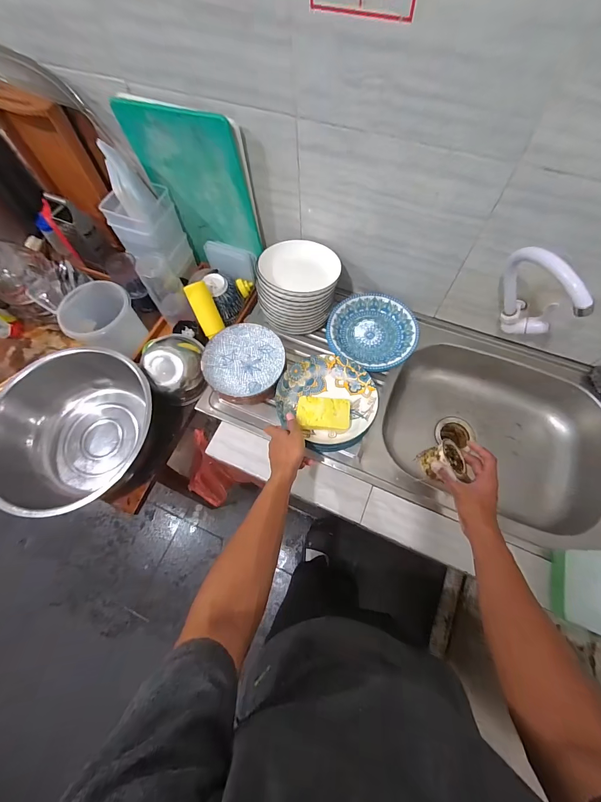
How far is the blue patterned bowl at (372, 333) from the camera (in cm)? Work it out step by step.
Opposite edges: (325, 332), (419, 332)
True size ~ 24.3 cm
Size in pixels = 419 - 325 = 94 px
Focal length ~ 320 px
Depth = focal length * true size / size in pixels = 320 * 24.3 / 94 = 82.7 cm
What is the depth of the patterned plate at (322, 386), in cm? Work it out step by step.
Opposite edges: (274, 400), (378, 400)
True size ~ 23.6 cm
Size in pixels = 378 - 274 = 104 px
Depth = focal length * true size / size in pixels = 320 * 23.6 / 104 = 72.6 cm
